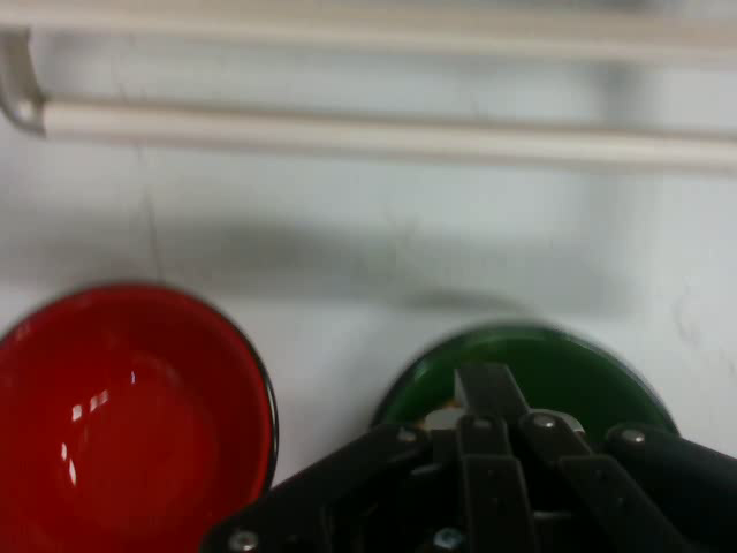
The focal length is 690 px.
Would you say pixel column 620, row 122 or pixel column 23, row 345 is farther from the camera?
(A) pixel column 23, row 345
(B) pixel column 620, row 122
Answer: B
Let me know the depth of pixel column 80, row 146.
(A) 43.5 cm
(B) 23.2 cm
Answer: A
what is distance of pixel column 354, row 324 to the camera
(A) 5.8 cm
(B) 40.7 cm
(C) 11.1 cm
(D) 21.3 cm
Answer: B
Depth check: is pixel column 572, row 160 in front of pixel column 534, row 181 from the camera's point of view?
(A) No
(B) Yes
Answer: B
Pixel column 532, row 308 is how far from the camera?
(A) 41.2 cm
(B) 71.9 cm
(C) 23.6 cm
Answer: A
